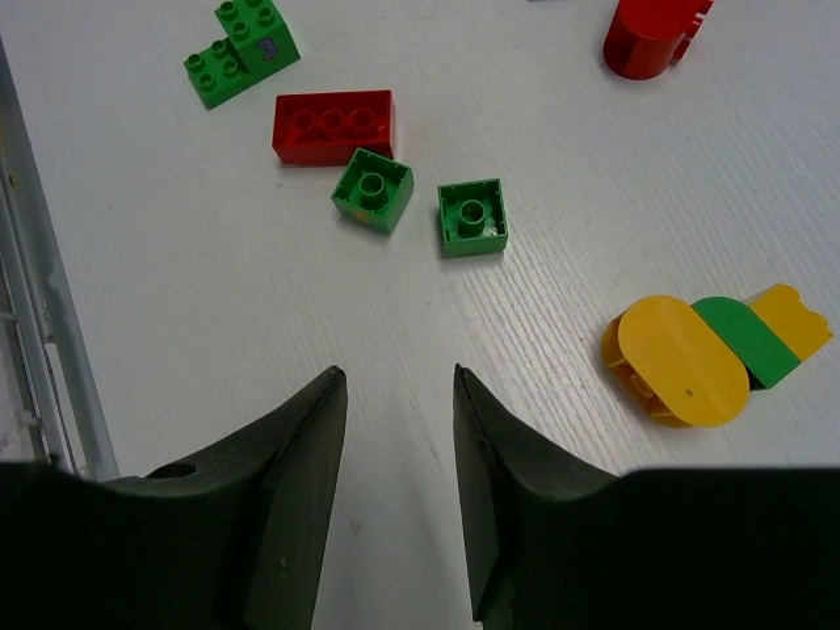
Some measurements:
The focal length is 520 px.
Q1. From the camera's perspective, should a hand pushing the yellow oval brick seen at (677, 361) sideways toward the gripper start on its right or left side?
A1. right

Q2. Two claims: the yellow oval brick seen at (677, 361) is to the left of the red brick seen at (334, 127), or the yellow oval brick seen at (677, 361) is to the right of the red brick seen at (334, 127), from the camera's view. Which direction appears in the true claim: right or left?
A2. right

